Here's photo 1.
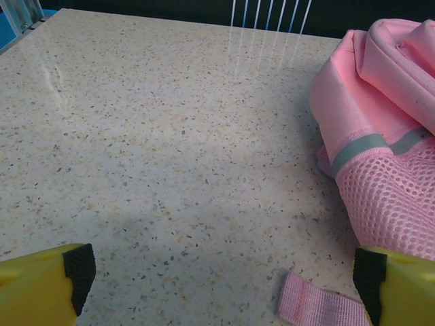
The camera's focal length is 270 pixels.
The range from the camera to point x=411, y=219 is 0.128 metres.
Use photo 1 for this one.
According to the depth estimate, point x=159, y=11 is 0.411 metres from the camera.
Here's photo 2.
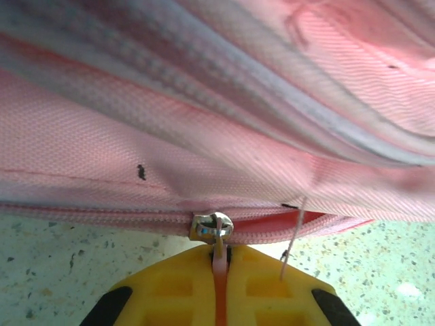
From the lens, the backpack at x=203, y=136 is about 0.076 metres away.
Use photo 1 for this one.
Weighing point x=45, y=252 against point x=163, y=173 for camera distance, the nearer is point x=45, y=252.
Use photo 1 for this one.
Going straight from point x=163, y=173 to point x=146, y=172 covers 0.013 metres.
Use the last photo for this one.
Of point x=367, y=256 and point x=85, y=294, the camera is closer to point x=85, y=294.
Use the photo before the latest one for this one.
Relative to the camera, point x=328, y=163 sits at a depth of 0.208 metres.
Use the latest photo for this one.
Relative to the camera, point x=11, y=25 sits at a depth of 0.063 metres.
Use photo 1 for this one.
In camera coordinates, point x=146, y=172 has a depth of 0.202 metres.
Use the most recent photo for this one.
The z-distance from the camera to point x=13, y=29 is 0.063 metres.
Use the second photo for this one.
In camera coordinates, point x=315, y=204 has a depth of 0.091 metres.
